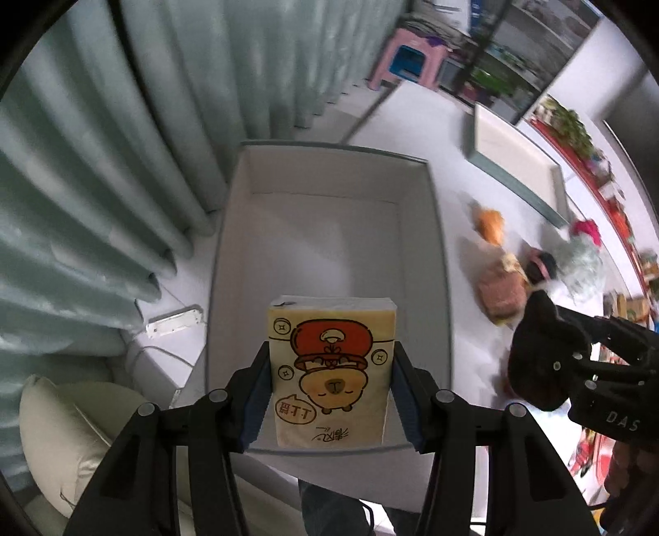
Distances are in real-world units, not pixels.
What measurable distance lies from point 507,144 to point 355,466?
0.682 metres

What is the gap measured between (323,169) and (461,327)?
0.262 m

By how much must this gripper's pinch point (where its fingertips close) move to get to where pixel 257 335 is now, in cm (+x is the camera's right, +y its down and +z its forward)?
(-7.9, 2.3, 13.3)

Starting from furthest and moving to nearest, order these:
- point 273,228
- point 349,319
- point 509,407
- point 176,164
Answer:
point 176,164 → point 273,228 → point 349,319 → point 509,407

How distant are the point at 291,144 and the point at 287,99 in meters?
0.744

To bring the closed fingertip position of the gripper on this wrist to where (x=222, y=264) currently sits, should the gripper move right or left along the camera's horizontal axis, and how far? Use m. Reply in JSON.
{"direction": "left", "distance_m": 0.090}

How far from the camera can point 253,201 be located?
11.84 inches

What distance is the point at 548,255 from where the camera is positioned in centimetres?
30.0

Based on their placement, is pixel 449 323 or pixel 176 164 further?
pixel 176 164

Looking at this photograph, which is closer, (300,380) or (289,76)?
(300,380)

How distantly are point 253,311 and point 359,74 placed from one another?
4.681 ft

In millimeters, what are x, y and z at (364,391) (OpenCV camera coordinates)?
(14, 46, 99)

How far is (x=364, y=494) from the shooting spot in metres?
0.231

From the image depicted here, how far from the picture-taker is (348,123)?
107.8cm

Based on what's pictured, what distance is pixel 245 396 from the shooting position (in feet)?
0.249

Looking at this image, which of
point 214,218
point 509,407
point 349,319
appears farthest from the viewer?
point 214,218

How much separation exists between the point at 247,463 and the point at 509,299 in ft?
2.824

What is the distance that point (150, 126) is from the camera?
0.349 meters

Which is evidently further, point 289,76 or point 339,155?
point 289,76

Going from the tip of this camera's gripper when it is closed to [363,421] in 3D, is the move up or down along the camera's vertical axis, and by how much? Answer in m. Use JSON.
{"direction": "down", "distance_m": 0.027}

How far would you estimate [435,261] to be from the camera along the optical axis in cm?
23.2

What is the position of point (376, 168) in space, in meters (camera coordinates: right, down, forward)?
(0.050, -0.125, 0.256)

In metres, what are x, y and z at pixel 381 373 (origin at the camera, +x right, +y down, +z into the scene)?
(0.021, 0.038, 0.099)

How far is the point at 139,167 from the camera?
431mm

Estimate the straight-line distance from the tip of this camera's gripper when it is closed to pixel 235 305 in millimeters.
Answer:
154

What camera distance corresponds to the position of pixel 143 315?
73.7 cm

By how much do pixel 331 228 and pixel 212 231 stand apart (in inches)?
27.56
